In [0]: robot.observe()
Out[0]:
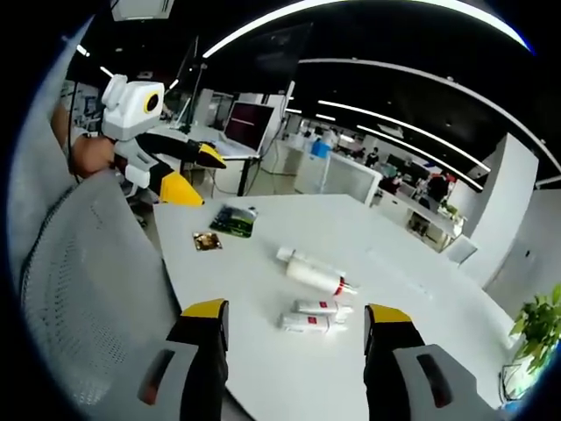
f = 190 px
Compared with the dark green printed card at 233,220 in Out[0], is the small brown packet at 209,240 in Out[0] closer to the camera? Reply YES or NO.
YES

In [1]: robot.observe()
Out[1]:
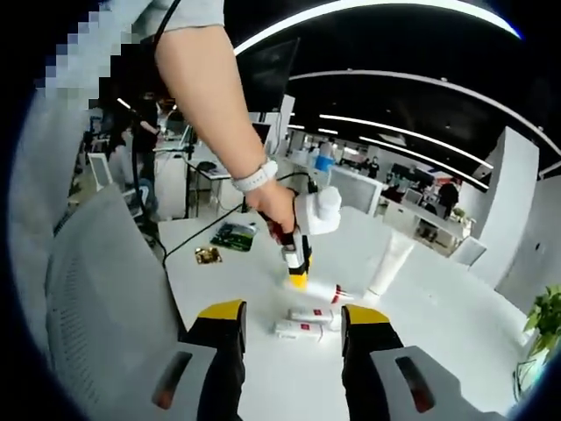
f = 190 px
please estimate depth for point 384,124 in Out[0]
4.41 metres

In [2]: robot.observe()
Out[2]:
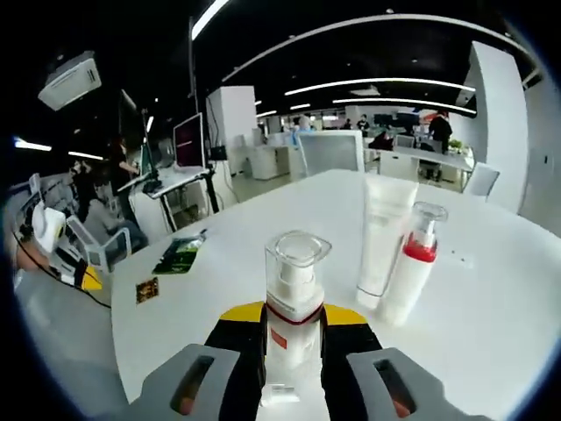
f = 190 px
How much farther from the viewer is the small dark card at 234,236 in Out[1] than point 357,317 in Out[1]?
0.45 metres

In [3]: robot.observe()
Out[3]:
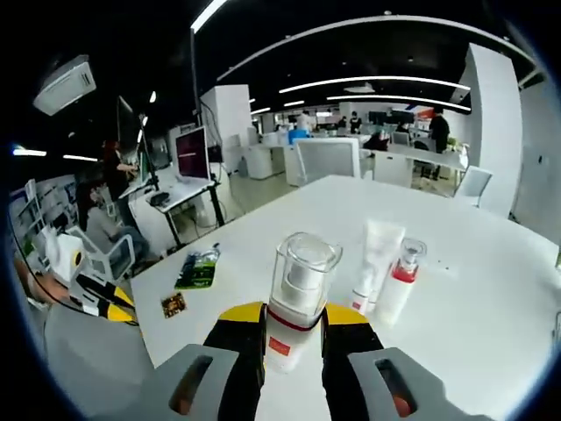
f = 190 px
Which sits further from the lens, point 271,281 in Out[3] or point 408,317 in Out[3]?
point 271,281 in Out[3]

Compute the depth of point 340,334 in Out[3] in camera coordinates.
0.07 metres

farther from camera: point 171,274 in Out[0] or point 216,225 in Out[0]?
point 216,225 in Out[0]

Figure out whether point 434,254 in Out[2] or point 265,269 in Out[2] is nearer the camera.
point 434,254 in Out[2]

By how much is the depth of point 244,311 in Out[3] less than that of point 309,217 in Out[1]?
0.20 metres

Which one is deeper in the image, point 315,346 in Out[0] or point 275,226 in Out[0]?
point 275,226 in Out[0]

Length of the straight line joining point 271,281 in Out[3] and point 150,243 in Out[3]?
1.71 metres

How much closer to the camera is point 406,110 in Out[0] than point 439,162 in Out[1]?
0.94 metres

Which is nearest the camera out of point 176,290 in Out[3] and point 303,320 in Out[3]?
point 303,320 in Out[3]

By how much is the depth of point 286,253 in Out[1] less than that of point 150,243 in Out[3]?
1.12 metres

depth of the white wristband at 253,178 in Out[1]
0.25 metres

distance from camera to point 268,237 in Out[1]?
0.59 metres

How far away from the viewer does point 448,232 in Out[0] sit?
1.81 metres

